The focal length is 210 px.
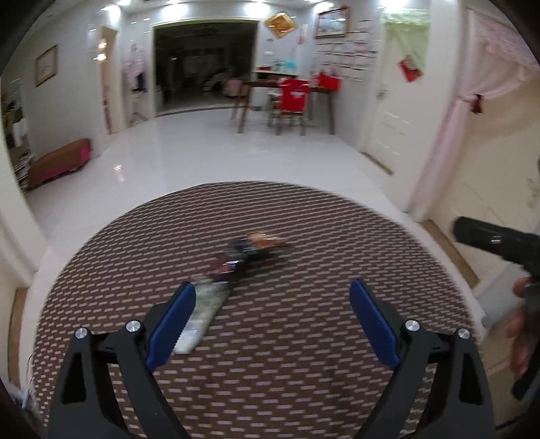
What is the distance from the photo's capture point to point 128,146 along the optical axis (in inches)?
89.05

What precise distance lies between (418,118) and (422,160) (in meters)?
0.36

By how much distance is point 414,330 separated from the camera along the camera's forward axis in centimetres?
6.2

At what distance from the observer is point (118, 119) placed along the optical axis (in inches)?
103.39

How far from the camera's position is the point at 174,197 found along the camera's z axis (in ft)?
0.96

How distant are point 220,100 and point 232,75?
2.541 feet

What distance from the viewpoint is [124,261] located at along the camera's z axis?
0.662 feet

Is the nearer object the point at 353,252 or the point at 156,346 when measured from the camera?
the point at 156,346

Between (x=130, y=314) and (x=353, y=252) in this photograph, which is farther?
(x=353, y=252)

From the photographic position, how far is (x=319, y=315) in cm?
17.7

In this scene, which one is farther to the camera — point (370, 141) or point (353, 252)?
point (370, 141)

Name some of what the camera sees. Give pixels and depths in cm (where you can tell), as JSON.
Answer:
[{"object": "red cover", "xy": [294, 98], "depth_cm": 232.9}, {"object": "dark wrapper", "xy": [233, 263], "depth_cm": 20.5}, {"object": "round table", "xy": [304, 338], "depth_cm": 16.0}, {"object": "pale greenish wrapper", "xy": [203, 311]}, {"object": "low brown bench", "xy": [57, 162]}]

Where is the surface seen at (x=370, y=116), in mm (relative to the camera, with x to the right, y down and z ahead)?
(1309, -1461, 2263)

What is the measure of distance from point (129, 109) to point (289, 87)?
304.7cm

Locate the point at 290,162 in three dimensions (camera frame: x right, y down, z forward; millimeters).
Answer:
(197, -659, 2077)

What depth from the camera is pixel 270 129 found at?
113.29 inches

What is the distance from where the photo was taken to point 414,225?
153.3 cm

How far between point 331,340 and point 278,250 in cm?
11.3
